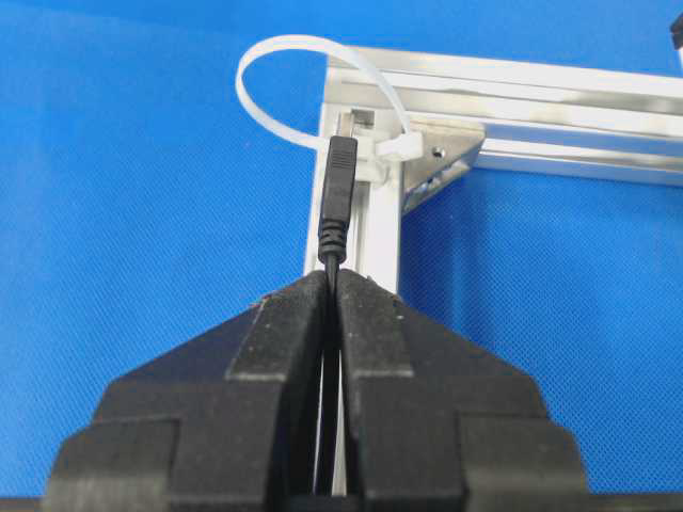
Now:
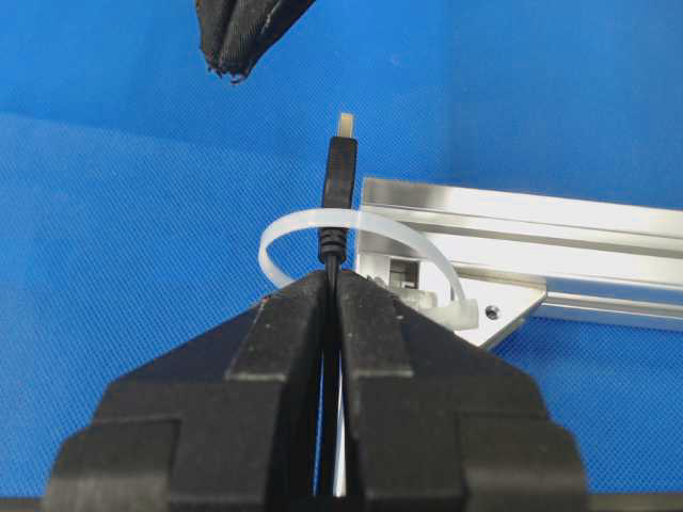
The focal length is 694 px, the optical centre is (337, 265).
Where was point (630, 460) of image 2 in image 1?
[557, 283]
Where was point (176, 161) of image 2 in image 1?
[162, 41]
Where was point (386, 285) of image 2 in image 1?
[346, 128]
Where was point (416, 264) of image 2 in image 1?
[373, 112]
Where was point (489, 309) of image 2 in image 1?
[435, 151]
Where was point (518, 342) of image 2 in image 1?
[464, 190]
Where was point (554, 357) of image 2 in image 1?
[495, 202]
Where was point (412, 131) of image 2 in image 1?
[375, 16]
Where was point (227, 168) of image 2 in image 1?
[209, 47]
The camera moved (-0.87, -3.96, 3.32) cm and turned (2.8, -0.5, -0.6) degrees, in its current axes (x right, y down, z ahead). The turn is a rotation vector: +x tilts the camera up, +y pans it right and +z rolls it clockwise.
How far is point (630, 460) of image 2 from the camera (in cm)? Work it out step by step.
In image 1: (557, 283)
Lens distortion: small
Without the rotation = (557, 283) rotated by (-2.8, 0.5, 0.6) degrees = (564, 319)
Parallax in y = 319 - 460 = -141 px
Pixels from centre = 319 - 265 = 54 px
Depth = (focal length · move down - pixels from centre · move ahead) / parallax = (694 · (-3.96) - 54 · 3.32) / (-141) = (-2748.24 - 179.28) / (-141) = -2927.52 / (-141) = 20.8 cm
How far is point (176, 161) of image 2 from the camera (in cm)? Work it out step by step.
In image 1: (162, 41)
Lens distortion: small
Without the rotation = (162, 41) rotated by (-2.8, 0.5, 0.6) degrees = (173, 77)
Parallax in y = 77 - 161 = -84 px
Pixels from centre = 77 - 265 = -188 px
Depth = (focal length · move down - pixels from centre · move ahead) / parallax = (694 · (-3.96) - (-188) · 3.32) / (-84) = (-2748.24 - (-624.16)) / (-84) = -2124.08 / (-84) = 25.3 cm
